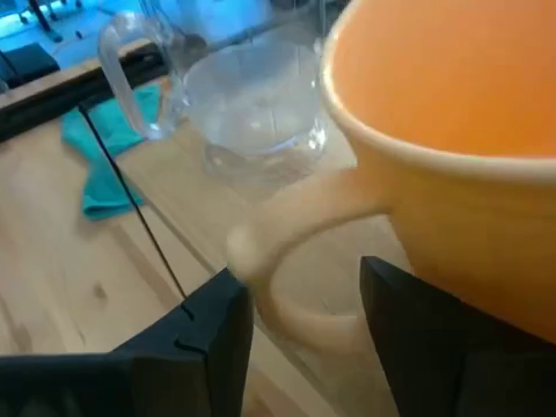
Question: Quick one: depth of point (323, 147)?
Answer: Approx. 184 mm.

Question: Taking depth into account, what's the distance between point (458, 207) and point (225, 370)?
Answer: Approx. 50 mm.

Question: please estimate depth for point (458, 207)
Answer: Approx. 65 mm.

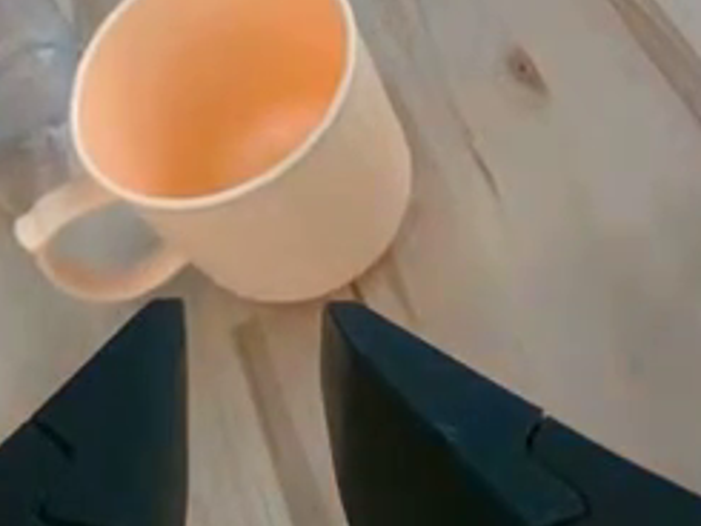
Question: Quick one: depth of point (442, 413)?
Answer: Approx. 81 mm.

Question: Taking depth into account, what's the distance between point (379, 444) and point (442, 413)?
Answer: Approx. 13 mm.

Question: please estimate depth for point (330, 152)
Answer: Approx. 247 mm.

